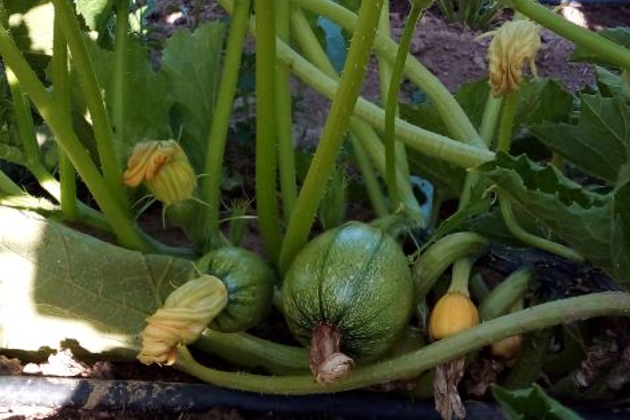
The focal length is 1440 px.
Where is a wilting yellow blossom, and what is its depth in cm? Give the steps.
Position in the image: (182, 319)
Endpoints: (141, 361), (220, 280)
Apparent size = sqrt((220 - 141)^2 + (361 - 280)^2) = 113 px
Real size: about 7.5 cm
Depth = focal length * real size / apparent size = 1440 * 7.5 / 113 = 95.6 cm
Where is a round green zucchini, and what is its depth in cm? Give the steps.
Position in the image: (240, 286)
Endpoints: (229, 246), (250, 325)
Apparent size = sqrt((250 - 229)^2 + (325 - 246)^2) = 82 px
Real size: about 5.7 cm
Depth = focal length * real size / apparent size = 1440 * 5.7 / 82 = 100.1 cm
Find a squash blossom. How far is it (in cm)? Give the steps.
Position in the image: (511, 55)
Endpoints: (495, 96), (526, 20)
Apparent size = sqrt((526 - 495)^2 + (96 - 20)^2) = 82 px
Real size: about 5.6 cm
Depth = focal length * real size / apparent size = 1440 * 5.6 / 82 = 98.3 cm
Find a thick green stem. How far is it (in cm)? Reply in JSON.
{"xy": [434, 348], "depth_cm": 95.6}
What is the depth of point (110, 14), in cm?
116.2
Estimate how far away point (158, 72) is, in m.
1.174
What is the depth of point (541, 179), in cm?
85.7
